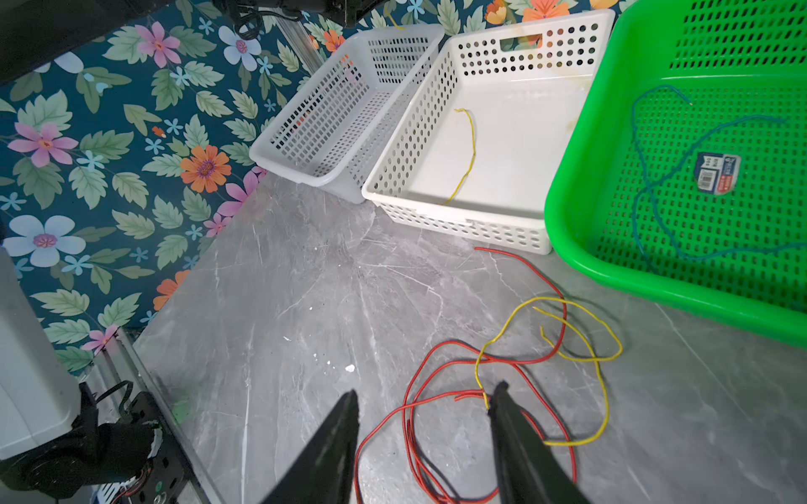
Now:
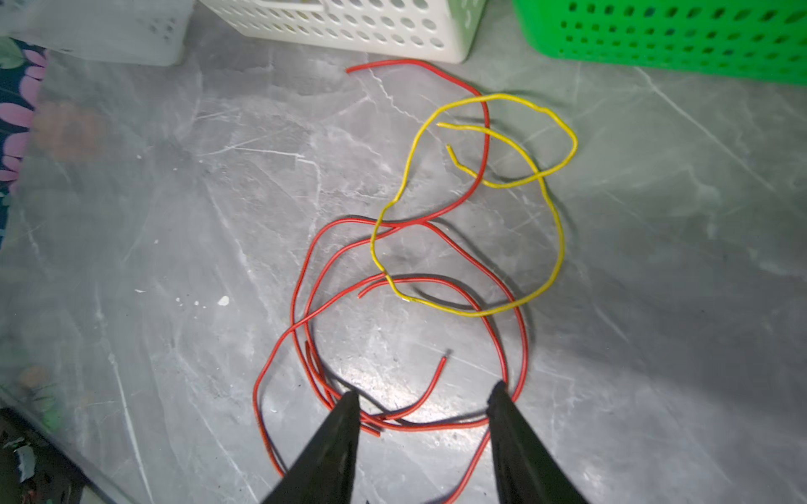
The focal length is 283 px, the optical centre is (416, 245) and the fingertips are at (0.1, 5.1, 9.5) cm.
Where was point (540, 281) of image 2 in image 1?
[589, 433]
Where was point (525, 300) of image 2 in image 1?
[577, 443]
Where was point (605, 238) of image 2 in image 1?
[637, 417]
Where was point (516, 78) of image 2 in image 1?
[586, 292]
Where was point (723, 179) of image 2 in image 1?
[719, 404]
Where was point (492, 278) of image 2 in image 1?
[555, 419]
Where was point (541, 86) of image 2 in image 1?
[602, 303]
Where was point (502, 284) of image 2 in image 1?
[562, 426]
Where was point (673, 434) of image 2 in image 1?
out of view
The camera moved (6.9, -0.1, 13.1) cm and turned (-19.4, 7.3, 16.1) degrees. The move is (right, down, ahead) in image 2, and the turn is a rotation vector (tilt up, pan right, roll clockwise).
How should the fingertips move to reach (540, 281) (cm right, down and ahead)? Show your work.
Match in image 1: (589, 433)
Lens distortion: small
Without the rotation = (589, 433) rotated by (19.4, -7.3, -16.1) degrees = (551, 271)
Parallax in x = 551 - 540 = 11 px
Pixels from centre = 551 - 416 = 135 px
Depth = (focal length · move right - pixels from centre · move ahead) / parallax = (283 · 6.9 - 135 · 13.1) / 11 = (1952.7 - 1768.5) / 11 = 184.2 / 11 = 16.7 cm
Right of the camera = (x - centre x) · depth / focal length = (540 - 416) · 16.7 / 283 = 7.3 cm
Down from the camera = (y - centre y) · depth / focal length = (281 - 245) · 16.7 / 283 = 2.1 cm
Offset = (right, down, depth) - fingertips = (7.3, 2.1, 16.7) - (0.1, 5.1, 9.5) = (7.2, -3.0, 7.2) cm
Between the fingers? no
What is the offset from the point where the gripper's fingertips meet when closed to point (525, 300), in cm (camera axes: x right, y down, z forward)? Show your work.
Match in image 1: (577, 443)
Lens distortion: small, but non-square pixels can throw off triangulation
Estimated depth ≈ 16.4 cm
Right of the camera ≈ 6.3 cm
Down from the camera ≈ 3.0 cm
Offset = (right, down, depth) - fingertips = (6.3, 3.0, 16.4) - (0.1, 5.1, 9.5) = (6.2, -2.1, 6.9) cm
Between the fingers? no
